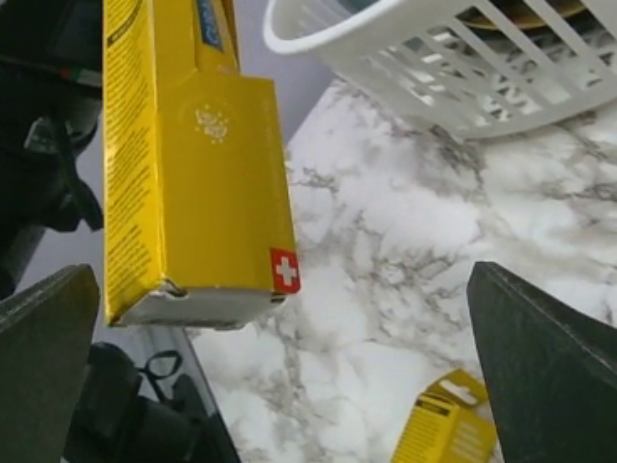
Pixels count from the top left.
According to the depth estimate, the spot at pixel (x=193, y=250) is 0.145 m from the camera.
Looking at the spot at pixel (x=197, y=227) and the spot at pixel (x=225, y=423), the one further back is the spot at pixel (x=225, y=423).
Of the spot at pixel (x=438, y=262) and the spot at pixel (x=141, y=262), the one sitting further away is the spot at pixel (x=438, y=262).
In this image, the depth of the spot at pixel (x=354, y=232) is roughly 0.584 m.
